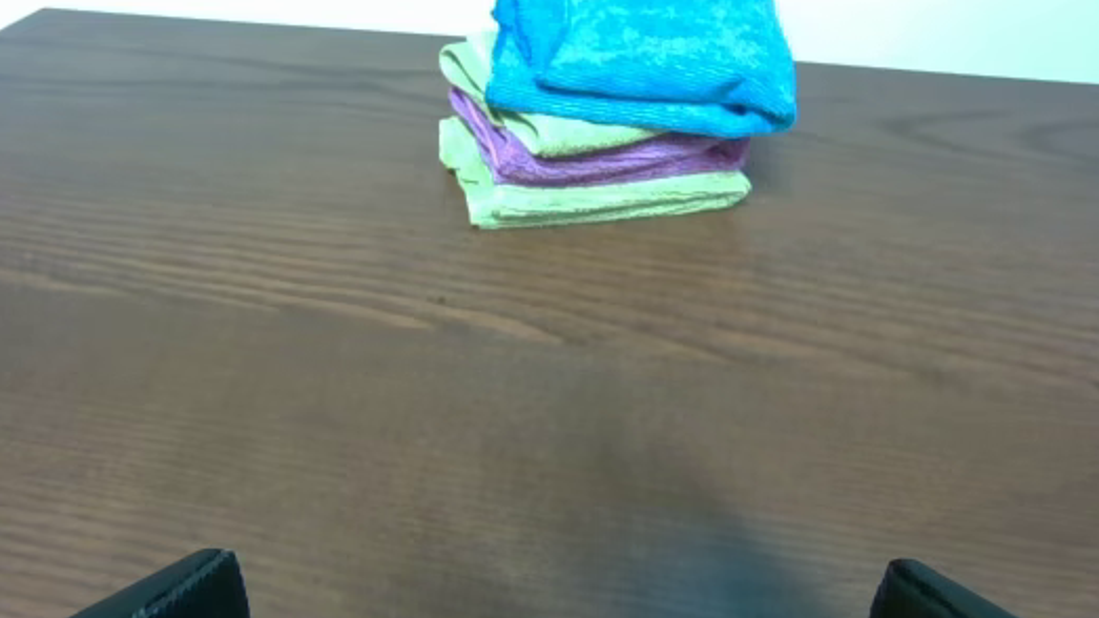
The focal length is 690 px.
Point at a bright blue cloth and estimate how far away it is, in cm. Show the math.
Location: (635, 45)
Edges: (494, 53), (789, 53)
Size in the image = 789 − 494 = 295 px
Actual size ≈ 14.4 cm
Distance from the camera = focal length × actual size ÷ size in the image = 690 × 14.4 ÷ 295 = 33.7 cm
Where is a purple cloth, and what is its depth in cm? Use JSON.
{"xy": [671, 154], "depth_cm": 35.9}
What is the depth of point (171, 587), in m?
0.079
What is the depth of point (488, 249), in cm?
36.5
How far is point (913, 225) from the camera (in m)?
0.389
